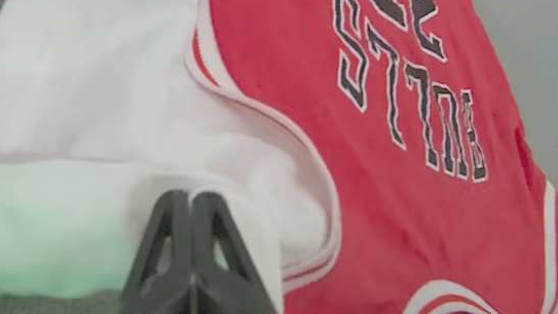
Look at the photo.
the point at (x=187, y=61) depth from viewpoint: 14.9 cm
line length the point at (x=129, y=125) to the point at (x=187, y=61): 3.4 cm
the point at (x=96, y=20) distance from viewpoint: 13.1 cm
depth reading for the point at (x=129, y=125): 12.4 cm
camera range gap the point at (x=555, y=307) over the point at (x=189, y=287): 27.3 cm
measured depth of the point at (x=436, y=128): 29.7 cm
